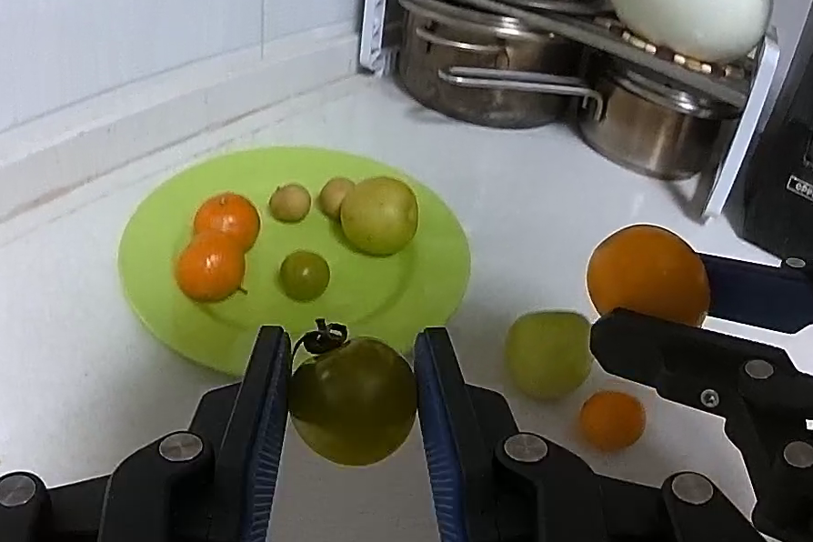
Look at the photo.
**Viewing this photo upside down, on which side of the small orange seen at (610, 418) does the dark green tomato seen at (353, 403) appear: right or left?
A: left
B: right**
B

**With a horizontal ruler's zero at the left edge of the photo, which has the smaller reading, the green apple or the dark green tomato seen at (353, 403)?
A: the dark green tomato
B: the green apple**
A

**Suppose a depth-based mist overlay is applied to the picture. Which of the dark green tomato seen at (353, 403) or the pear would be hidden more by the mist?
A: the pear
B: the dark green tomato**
A

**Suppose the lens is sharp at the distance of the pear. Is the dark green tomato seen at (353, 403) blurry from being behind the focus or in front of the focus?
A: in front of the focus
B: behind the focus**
A

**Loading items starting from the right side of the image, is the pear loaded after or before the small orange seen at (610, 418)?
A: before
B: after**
B

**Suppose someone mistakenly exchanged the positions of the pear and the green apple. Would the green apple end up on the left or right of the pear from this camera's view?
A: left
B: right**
A

